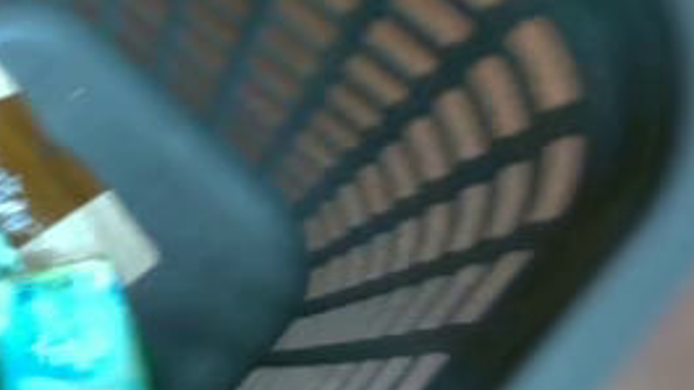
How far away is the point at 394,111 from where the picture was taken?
1.053ft

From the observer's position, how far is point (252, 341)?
1.357 feet

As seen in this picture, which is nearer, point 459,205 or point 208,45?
point 459,205

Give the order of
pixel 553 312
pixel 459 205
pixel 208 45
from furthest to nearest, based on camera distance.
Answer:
pixel 208 45 > pixel 459 205 > pixel 553 312

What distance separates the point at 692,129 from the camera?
21.0 centimetres

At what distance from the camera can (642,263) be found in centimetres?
19.8

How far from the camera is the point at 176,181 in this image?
1.415ft

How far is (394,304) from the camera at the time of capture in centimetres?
29.4

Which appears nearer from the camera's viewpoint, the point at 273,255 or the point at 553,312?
the point at 553,312

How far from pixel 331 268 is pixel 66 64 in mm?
175

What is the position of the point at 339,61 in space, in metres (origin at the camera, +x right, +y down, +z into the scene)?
(-0.005, -0.048, 0.323)

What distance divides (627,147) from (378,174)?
0.134 metres

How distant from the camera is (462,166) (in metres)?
0.298

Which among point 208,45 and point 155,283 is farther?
point 155,283

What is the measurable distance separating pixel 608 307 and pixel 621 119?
57 millimetres

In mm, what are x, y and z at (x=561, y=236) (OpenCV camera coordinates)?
(50, 11, 223)

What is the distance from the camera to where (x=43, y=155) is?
40.0 centimetres

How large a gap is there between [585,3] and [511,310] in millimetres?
81

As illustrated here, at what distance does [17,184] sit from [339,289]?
6.20 inches

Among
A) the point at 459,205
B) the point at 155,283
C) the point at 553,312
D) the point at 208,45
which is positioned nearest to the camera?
the point at 553,312

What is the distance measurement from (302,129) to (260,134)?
32 mm

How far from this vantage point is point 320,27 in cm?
31.5

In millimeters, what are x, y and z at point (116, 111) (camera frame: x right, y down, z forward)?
(-119, -44, 433)
